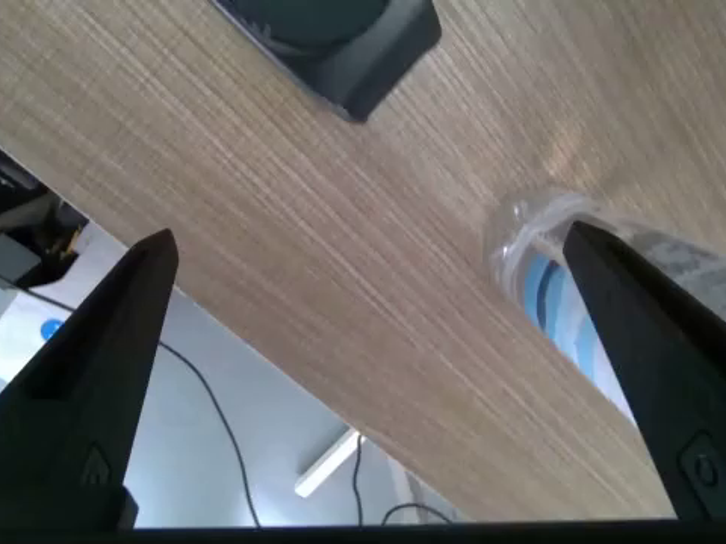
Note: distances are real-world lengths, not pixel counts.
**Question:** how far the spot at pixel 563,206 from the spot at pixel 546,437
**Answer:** 0.138 m

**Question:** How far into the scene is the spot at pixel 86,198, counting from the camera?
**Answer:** 0.200 m

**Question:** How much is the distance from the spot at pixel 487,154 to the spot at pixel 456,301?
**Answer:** 0.071 m

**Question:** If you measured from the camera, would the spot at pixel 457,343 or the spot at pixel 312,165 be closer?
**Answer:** The spot at pixel 312,165

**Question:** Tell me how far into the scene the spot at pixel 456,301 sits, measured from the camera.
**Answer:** 0.245 m

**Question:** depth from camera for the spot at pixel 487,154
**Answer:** 0.221 m

